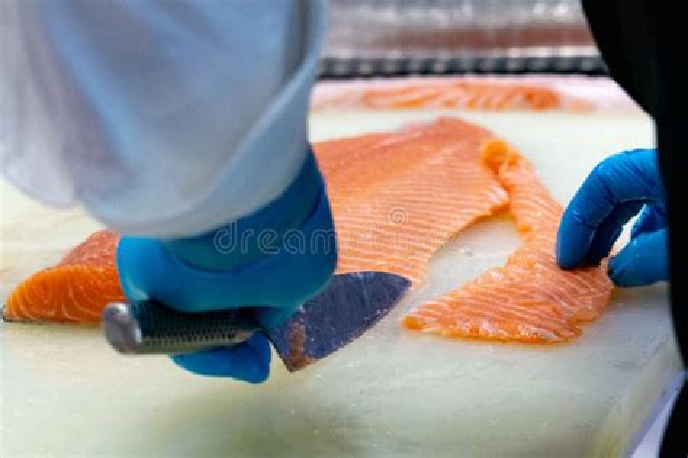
**I'm curious how long the knife handle is. A rough figure will do.**
10 cm

**How broad is the knife handle? A rough figure will do.**
3 cm

**Could you estimate how far the knife handle is from the camera? A rough figure will do.**
106 cm

**To grasp the blue latex glove at (240, 270), what opening width is needed? A rough figure will do.**
10 cm

